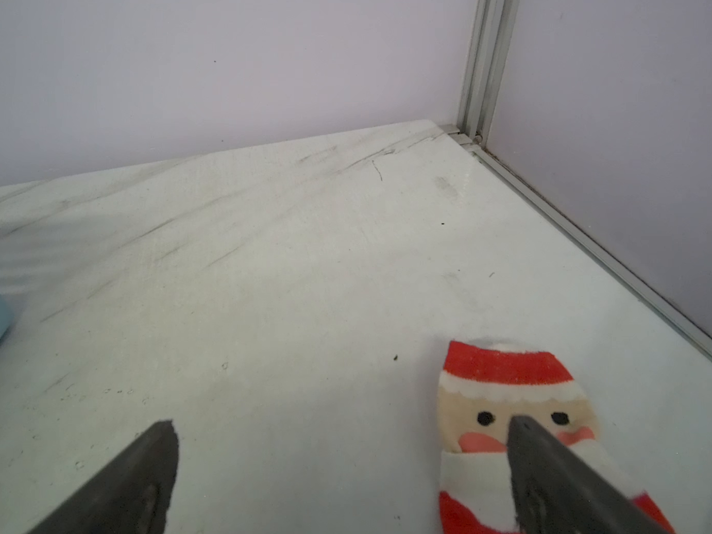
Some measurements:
<question>Is the arm lined up on the matching sock, give or take 2 in?
A) Yes
B) No</question>
<answer>B) No</answer>
<question>Question for the scene: gripper goes 4 in ahead in its facing direction — is the matching sock still beyond it?
A) No
B) Yes</question>
<answer>A) No</answer>
